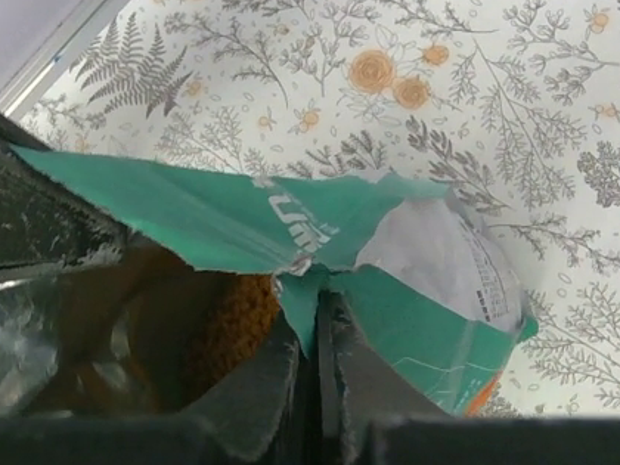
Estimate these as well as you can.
Seen from the camera, the point at column 121, row 126 lies at a depth of 599 mm.
The distance of the point at column 145, row 25 from the point at column 374, row 98 is about 242 mm.
The camera sees the point at column 145, row 25 at a depth of 617 mm.
In camera coordinates, the point at column 374, row 98 has a depth of 543 mm.
